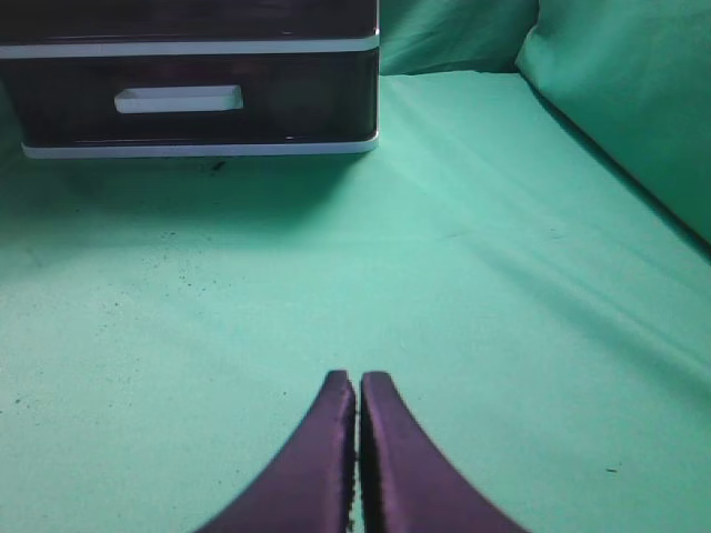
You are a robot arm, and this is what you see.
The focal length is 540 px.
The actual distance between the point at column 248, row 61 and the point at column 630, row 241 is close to 32.2 centimetres.
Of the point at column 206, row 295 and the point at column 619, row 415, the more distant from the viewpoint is the point at column 206, row 295.
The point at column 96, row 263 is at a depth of 38.6 centimetres.
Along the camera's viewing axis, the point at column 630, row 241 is 38.2 centimetres out.
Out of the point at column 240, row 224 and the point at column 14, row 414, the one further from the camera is the point at column 240, row 224.
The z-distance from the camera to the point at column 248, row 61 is 44.6 centimetres.
